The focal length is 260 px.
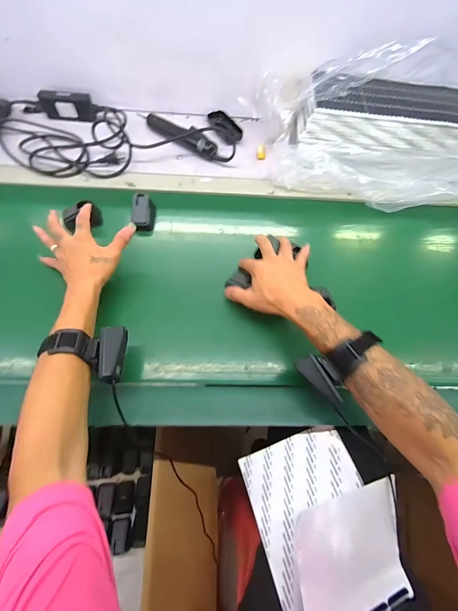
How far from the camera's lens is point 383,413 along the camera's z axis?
297 mm

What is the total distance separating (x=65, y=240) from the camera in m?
0.411

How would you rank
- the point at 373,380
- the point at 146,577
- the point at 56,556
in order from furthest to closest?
the point at 146,577 → the point at 373,380 → the point at 56,556

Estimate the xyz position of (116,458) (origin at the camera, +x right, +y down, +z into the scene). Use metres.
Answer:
(-0.281, 0.380, 0.649)

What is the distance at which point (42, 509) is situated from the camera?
0.214 metres

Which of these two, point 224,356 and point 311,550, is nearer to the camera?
point 311,550

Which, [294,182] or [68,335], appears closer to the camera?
[68,335]

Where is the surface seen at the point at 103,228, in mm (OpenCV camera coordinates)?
(-248, -151, 511)

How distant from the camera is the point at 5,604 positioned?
17.5 cm

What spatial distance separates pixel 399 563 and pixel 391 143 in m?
0.751

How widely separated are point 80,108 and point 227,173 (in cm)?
38.6

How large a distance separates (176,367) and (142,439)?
414 millimetres

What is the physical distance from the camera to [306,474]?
38.9 centimetres

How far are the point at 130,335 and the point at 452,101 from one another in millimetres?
925

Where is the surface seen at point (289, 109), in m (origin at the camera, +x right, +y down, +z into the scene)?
(0.134, -0.439, 0.582)

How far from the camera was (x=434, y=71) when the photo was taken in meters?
0.597

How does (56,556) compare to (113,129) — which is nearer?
(56,556)

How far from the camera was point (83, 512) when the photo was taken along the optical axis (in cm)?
22.9

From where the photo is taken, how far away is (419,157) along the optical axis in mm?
557

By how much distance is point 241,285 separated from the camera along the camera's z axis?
433 mm

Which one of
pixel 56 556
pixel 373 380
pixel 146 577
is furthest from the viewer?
pixel 146 577

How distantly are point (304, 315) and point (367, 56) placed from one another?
53.2 cm

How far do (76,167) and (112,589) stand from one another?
66.3 centimetres
